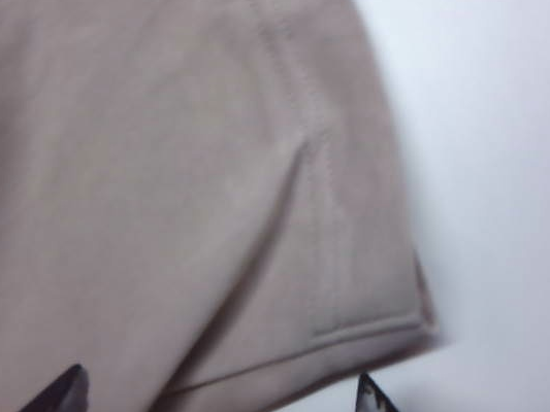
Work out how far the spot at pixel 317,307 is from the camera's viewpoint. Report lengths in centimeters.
12.8
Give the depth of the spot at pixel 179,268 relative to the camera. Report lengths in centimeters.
14.4
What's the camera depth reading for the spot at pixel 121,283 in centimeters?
15.0
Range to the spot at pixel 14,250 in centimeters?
16.3
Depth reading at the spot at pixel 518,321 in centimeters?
11.0
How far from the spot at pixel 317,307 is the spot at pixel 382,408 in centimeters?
4.2
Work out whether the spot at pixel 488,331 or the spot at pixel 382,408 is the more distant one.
spot at pixel 488,331
